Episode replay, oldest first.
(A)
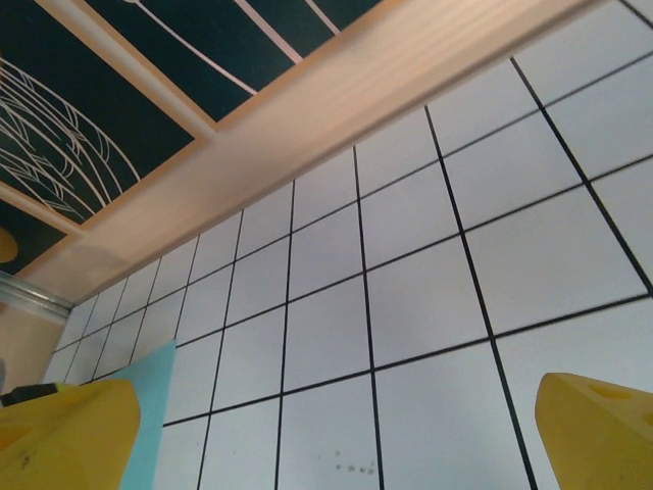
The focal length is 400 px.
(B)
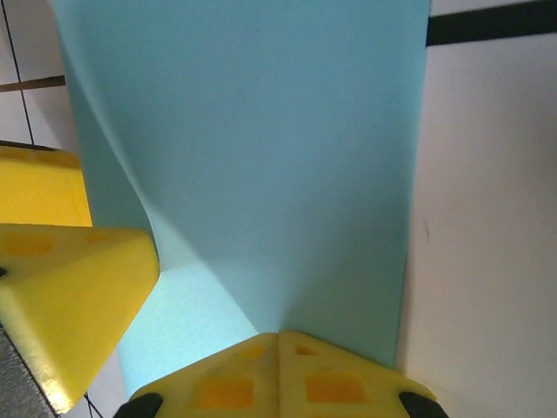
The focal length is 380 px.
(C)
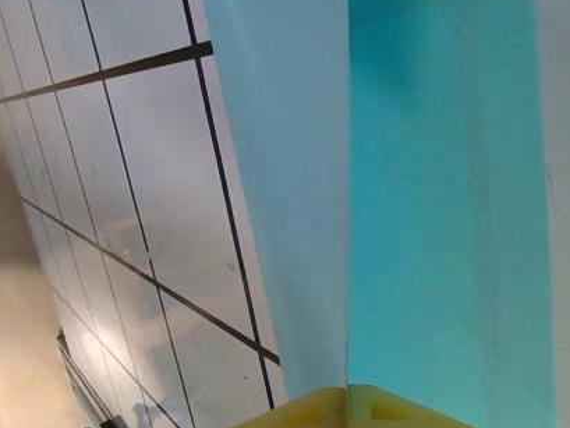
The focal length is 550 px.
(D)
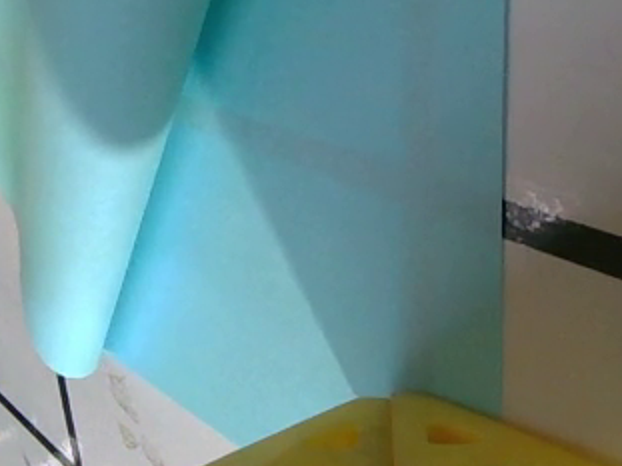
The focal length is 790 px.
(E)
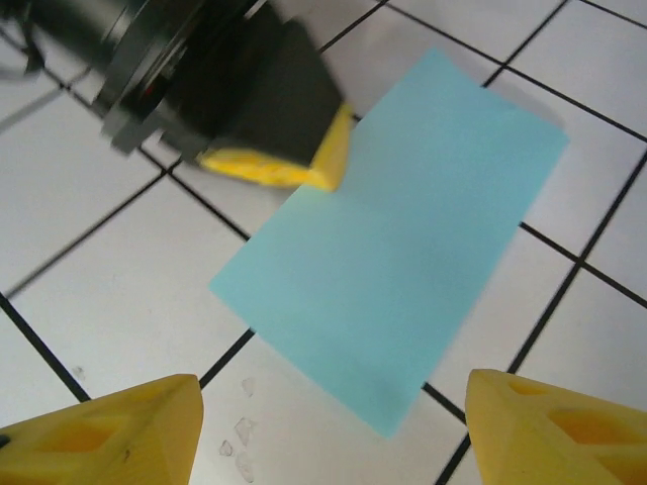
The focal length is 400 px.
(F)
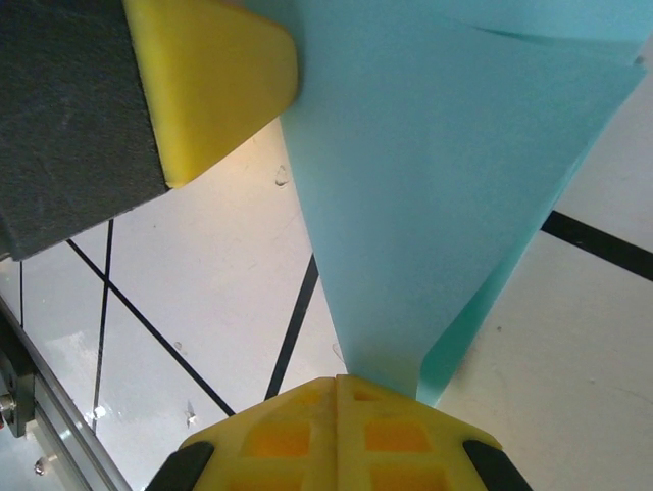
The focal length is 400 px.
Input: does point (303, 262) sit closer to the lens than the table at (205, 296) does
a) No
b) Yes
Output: b) Yes
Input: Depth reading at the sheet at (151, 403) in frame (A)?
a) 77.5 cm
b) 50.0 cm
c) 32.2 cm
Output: b) 50.0 cm
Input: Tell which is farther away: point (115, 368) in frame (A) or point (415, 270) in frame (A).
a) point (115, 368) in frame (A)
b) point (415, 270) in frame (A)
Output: a) point (115, 368) in frame (A)
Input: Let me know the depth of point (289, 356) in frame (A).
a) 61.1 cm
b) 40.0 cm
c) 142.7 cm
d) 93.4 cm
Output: b) 40.0 cm
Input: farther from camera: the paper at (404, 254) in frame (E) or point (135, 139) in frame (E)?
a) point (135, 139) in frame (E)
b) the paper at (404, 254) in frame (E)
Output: b) the paper at (404, 254) in frame (E)
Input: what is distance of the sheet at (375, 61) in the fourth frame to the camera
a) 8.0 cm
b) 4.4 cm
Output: a) 8.0 cm
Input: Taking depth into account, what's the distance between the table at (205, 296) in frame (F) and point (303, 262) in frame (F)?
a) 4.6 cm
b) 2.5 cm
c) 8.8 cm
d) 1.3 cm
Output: a) 4.6 cm
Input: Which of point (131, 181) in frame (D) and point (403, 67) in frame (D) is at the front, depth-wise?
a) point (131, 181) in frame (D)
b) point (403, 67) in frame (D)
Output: b) point (403, 67) in frame (D)
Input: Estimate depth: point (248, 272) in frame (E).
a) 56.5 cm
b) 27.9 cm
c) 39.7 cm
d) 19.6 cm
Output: d) 19.6 cm
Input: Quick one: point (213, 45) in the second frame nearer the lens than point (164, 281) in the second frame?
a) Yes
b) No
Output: a) Yes
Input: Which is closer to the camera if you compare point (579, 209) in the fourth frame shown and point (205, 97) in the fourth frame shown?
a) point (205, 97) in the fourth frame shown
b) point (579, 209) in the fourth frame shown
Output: b) point (579, 209) in the fourth frame shown
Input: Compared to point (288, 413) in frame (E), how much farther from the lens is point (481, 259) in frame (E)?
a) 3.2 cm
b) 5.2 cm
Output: a) 3.2 cm
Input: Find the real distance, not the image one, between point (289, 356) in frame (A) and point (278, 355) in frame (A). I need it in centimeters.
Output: 1.4 cm.
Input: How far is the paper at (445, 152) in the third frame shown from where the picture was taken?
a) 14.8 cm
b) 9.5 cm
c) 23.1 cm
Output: b) 9.5 cm
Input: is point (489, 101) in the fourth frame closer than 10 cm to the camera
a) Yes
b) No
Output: a) Yes
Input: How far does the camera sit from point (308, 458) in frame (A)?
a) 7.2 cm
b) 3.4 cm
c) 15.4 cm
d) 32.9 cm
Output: d) 32.9 cm
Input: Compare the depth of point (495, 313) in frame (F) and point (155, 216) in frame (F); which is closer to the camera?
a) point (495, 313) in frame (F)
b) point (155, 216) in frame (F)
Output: a) point (495, 313) in frame (F)
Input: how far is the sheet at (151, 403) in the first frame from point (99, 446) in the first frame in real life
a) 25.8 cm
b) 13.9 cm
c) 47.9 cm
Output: c) 47.9 cm
